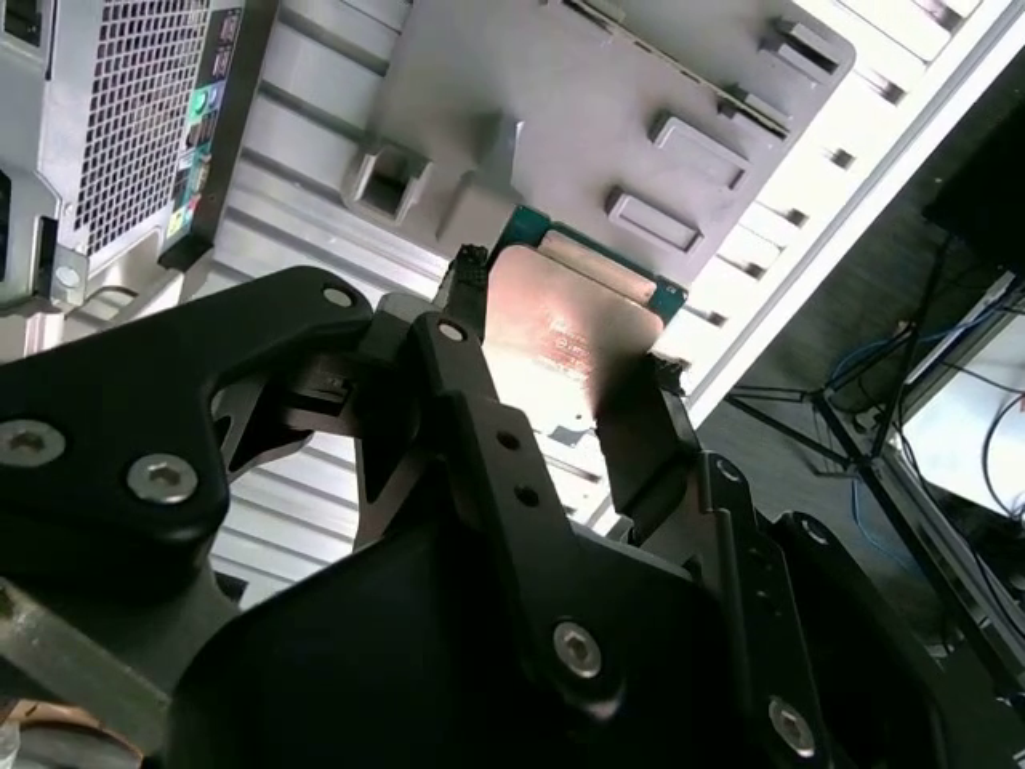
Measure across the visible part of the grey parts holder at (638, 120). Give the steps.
Actual span ≈ 23.0 cm
Edges: (378, 98), (789, 149)
Apparent span = sqrt((789 - 378)^2 + (149 - 98)^2) = 414 px
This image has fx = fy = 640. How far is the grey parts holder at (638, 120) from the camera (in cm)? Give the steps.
Depth = focal length * actual span / apparent span = 640 * 23.0 / 414 = 35.6 cm
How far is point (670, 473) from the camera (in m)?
0.127
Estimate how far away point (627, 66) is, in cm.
33.5
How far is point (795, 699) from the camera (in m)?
0.071
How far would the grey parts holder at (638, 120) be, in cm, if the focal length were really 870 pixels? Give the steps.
Depth = focal length * actual span / apparent span = 870 * 23.0 / 414 = 48.3 cm
